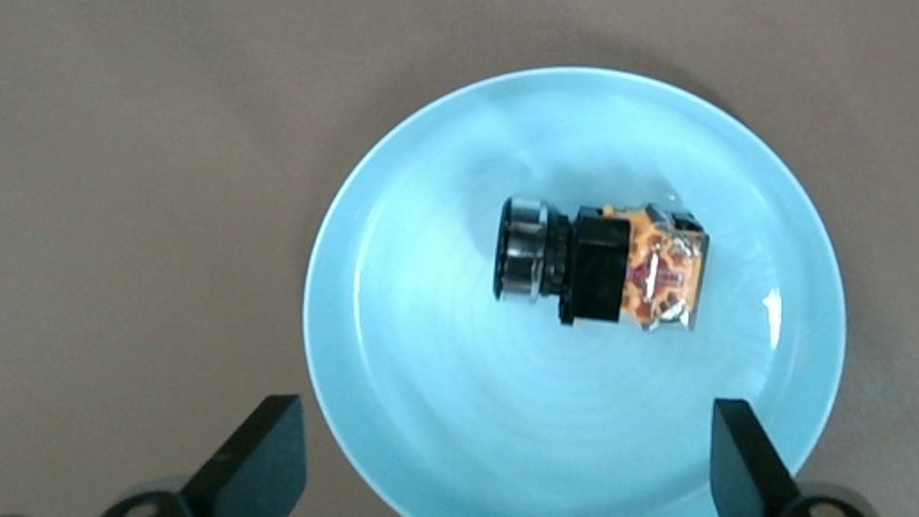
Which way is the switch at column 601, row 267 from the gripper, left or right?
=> right
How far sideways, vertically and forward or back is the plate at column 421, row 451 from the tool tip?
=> 39 mm left, 52 mm down, 94 mm forward
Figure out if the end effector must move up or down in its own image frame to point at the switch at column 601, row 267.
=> up
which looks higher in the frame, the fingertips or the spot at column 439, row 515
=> the fingertips
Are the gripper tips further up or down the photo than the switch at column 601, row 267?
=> down
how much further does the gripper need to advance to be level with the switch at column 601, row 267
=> 59 mm
